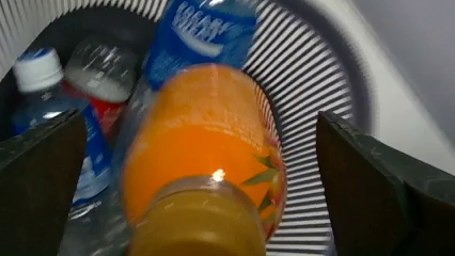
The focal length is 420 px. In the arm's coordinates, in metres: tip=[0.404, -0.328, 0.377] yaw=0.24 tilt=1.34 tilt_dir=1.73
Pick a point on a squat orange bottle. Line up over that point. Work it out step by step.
Squat orange bottle: at (204, 176)
Where the gripper would land: (118, 204)
Offset right in the picture ≈ 0.000 m
Offset up in the picture ≈ -0.023 m (measured in the arm's xy plane; from this camera angle, the point appears above the landing spot)
Picture right, in the arm's axes = (cos(yaw), sin(yaw)) = (cos(0.24), sin(0.24)) = (0.971, 0.238)
Picture up, in the arm's axes = (-sin(yaw), cos(yaw)) = (-0.238, 0.971)
Move = offset right × picture right + offset up × picture up = 0.000 × (0.971, 0.238) + (-0.023) × (-0.238, 0.971) = (0.005, -0.022) m
Target = tip + move = (0.404, -0.328) + (0.005, -0.022) = (0.409, -0.350) m
Distance to move = √(0.005² + (-0.022)²) = 0.023 m
Lined up before the move (within 0.02 m)? 0.023 ≥ 0.02, so no
